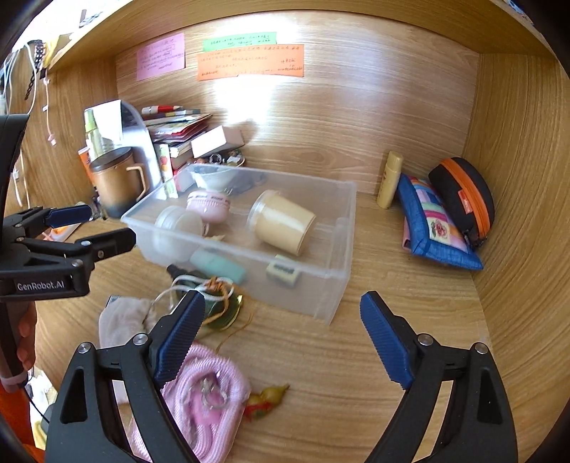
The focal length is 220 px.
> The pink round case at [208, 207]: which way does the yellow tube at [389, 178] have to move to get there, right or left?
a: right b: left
b
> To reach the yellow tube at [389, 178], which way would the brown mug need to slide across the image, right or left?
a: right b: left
a
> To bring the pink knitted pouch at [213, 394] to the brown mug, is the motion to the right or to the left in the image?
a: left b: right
a
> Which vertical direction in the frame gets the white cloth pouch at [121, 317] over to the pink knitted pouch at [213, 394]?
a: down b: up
a
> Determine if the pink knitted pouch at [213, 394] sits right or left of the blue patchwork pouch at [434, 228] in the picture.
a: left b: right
a
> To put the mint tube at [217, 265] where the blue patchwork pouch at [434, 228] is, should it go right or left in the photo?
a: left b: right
b
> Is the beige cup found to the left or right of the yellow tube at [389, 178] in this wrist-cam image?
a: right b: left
b
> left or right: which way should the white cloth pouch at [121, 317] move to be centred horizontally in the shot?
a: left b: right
b
